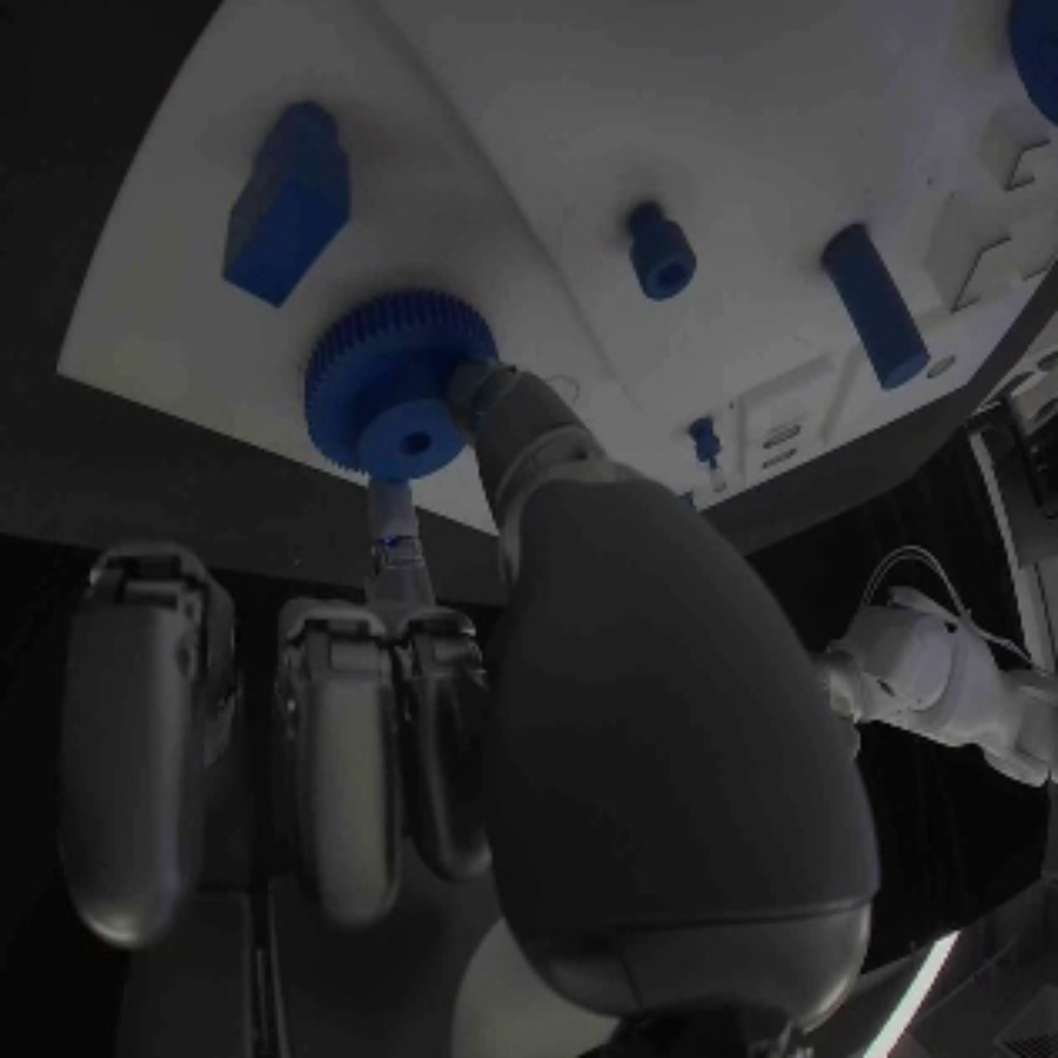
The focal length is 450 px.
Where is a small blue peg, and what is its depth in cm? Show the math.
Pixel: (661, 256)
Edge pixels: (637, 209), (679, 293)
Size in the image = √((679 − 637)² + (293 − 209)²) = 94 px
Actual size ≈ 1.8 cm
Depth = focal length × actual size ÷ size in the image = 450 × 1.8 ÷ 94 = 8.6 cm
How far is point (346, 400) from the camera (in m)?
0.121
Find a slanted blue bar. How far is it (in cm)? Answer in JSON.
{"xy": [875, 303], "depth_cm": 9.0}
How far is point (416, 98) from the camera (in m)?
0.069
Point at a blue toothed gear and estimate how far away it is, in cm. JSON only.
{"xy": [400, 380], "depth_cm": 11.9}
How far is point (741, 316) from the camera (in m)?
0.127
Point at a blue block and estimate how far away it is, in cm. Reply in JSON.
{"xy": [279, 202], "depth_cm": 5.6}
